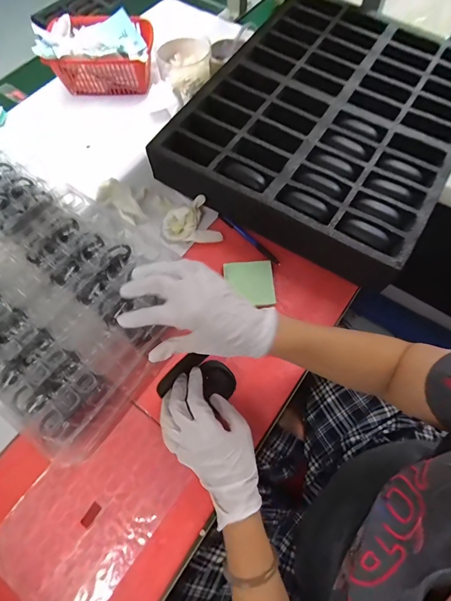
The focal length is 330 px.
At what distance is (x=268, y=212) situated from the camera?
50.7cm

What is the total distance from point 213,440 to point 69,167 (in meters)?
0.577

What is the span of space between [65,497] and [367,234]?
53.6 centimetres

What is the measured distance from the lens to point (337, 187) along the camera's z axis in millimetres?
522

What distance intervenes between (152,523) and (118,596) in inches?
3.05

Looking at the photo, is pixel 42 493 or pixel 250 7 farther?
pixel 250 7

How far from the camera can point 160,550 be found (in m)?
0.389

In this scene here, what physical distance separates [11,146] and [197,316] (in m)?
0.593

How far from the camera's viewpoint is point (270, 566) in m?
0.366

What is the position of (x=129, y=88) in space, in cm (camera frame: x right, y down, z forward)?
(-20.6, -45.5, 70.9)

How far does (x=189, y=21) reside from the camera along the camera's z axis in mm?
847

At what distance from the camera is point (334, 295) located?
0.536 m

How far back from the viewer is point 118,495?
1.335 ft

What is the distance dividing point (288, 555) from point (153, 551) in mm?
227

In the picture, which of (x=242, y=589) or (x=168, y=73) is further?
(x=168, y=73)

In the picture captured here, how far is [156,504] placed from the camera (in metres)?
0.404

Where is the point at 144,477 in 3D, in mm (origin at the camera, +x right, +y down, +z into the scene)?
(-101, 221, 413)

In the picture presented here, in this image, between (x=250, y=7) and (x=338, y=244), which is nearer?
(x=338, y=244)

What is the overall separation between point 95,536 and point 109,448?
9.5 cm

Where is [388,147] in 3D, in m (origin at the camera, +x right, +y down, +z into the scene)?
(0.271, -0.255, 0.552)

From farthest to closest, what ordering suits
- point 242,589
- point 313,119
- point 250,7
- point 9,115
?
point 250,7, point 9,115, point 313,119, point 242,589

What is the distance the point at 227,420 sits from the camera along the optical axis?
0.404 meters

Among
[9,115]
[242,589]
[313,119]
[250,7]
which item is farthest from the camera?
[250,7]
